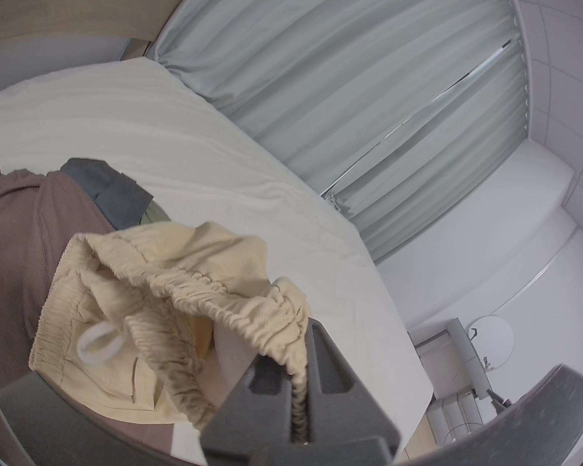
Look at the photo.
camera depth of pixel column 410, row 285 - 1930 mm
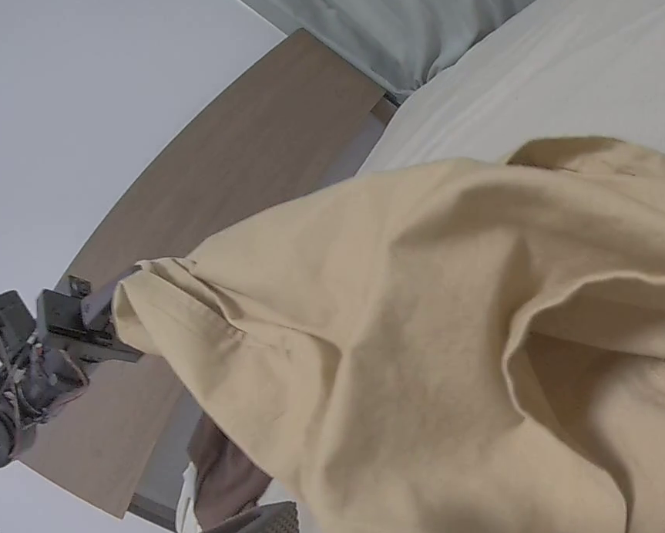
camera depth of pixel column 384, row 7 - 1191 mm
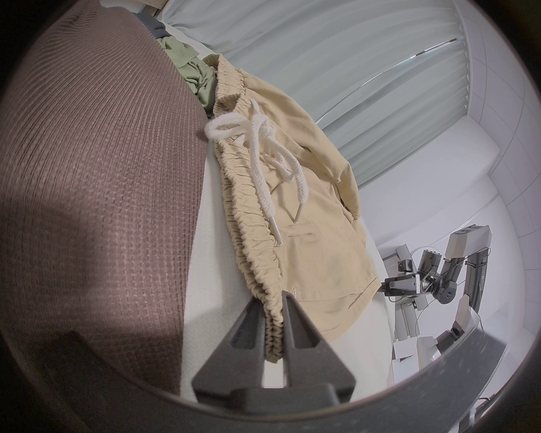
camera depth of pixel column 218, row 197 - 94 mm
